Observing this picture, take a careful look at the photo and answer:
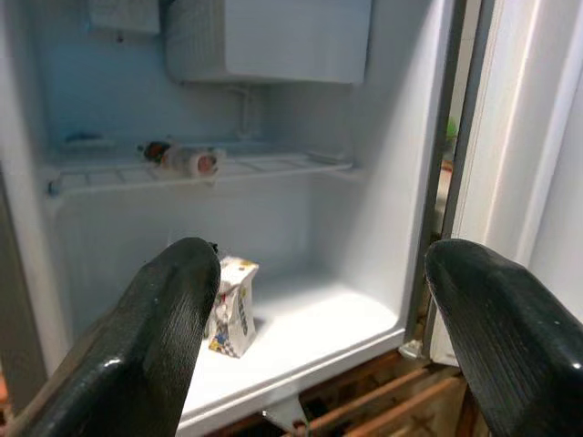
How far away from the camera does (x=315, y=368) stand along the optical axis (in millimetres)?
419

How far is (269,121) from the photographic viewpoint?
2.079ft

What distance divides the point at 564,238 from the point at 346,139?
268mm

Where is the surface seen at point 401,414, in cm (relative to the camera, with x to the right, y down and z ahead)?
(12.1, 22.8, 42.6)

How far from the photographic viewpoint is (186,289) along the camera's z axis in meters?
0.077

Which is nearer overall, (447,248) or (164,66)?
(447,248)

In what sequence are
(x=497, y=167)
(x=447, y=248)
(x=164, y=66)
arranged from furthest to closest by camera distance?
1. (x=164, y=66)
2. (x=497, y=167)
3. (x=447, y=248)

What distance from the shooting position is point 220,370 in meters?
0.394

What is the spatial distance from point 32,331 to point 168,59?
403 millimetres

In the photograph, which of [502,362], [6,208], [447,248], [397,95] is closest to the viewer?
[502,362]

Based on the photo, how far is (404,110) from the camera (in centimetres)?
41.5

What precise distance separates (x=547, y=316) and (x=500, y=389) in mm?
17

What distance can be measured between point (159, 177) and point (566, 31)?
37.7cm

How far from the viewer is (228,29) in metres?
0.344

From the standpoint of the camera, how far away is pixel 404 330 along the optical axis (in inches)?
19.17

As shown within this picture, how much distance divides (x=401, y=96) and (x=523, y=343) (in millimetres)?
396

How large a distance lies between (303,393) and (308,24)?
1.332ft

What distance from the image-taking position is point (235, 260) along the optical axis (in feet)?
1.359

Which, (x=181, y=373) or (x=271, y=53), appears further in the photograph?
(x=271, y=53)

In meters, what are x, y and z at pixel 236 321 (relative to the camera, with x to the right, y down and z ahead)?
(-0.066, 0.114, 0.406)

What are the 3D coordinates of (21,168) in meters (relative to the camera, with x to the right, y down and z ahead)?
(-0.163, -0.029, 0.217)

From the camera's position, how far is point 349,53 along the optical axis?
42.7 centimetres
